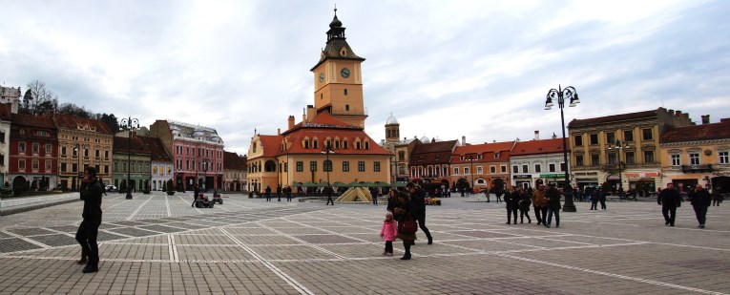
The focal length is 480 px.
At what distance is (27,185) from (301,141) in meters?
29.2

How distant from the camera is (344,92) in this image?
77.5 metres

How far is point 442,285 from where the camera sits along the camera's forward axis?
7344 mm

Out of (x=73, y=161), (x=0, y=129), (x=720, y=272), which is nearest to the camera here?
(x=720, y=272)

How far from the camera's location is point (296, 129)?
6538cm

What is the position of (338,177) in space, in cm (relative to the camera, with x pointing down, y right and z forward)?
(383, -346, 6241)

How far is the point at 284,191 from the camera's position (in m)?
50.6

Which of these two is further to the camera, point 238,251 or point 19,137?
point 19,137

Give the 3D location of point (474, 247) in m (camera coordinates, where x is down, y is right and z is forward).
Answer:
(2.42, 2.65, 11.62)

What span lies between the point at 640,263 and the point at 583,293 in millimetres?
3228

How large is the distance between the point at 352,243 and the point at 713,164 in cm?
5583

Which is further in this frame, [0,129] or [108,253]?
[0,129]

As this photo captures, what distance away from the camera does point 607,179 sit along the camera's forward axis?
206 feet

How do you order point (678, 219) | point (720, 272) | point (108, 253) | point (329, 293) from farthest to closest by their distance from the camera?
point (678, 219)
point (108, 253)
point (720, 272)
point (329, 293)

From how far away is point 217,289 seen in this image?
7023 millimetres

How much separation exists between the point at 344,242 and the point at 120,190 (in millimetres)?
58782

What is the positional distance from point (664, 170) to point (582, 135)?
37.1ft

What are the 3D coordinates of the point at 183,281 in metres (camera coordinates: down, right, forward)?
(2.09, -2.84, 7.54)

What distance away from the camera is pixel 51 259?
9242mm

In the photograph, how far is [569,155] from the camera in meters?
69.5

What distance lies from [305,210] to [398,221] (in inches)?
716

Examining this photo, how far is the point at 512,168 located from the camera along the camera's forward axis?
7819cm
